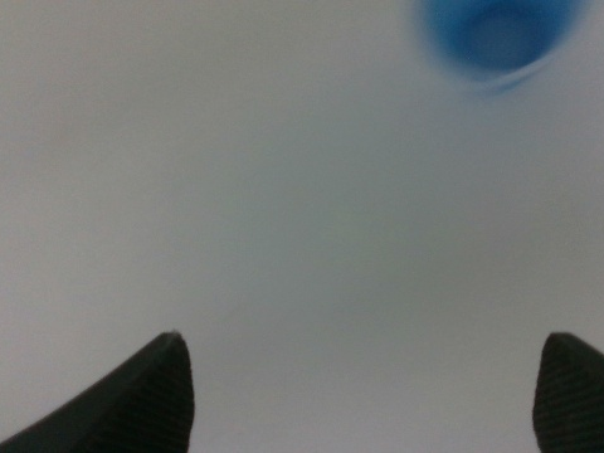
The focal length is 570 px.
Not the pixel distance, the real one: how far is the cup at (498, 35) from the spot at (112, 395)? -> Approximately 286 mm
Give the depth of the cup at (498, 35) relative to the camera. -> Approximately 306 mm
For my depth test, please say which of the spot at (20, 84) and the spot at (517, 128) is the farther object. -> The spot at (20, 84)
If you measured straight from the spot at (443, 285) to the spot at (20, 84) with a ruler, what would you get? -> Approximately 334 mm
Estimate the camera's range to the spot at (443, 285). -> Approximately 315 mm
